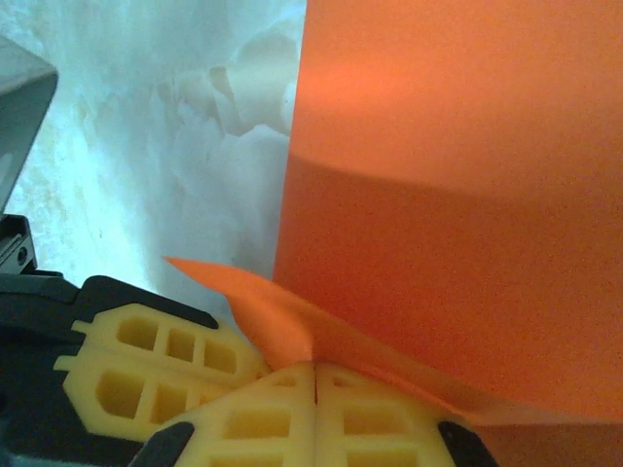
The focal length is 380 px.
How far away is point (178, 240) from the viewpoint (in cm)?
15.3

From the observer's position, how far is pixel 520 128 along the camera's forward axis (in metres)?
0.063

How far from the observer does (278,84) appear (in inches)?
3.96

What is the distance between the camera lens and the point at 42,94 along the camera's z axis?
0.076 meters

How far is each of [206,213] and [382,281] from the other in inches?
2.91

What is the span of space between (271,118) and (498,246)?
67mm

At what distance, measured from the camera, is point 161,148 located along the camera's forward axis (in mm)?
151

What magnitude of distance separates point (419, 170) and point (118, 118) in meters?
0.154

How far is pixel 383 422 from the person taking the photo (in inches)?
2.82

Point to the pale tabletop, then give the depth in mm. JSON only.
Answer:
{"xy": [146, 146], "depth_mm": 160}

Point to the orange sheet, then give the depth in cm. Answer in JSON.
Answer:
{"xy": [458, 195], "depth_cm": 7.2}

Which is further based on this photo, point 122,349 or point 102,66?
point 102,66

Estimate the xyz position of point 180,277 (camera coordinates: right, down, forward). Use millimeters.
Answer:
(-54, 16, 156)

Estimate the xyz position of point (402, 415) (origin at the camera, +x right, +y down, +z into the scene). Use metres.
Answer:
(0.016, 0.031, 0.067)

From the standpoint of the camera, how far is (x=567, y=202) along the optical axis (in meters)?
0.060

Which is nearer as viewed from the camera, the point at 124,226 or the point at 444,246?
the point at 444,246

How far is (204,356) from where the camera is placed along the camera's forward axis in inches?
4.35

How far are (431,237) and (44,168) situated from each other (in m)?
0.308
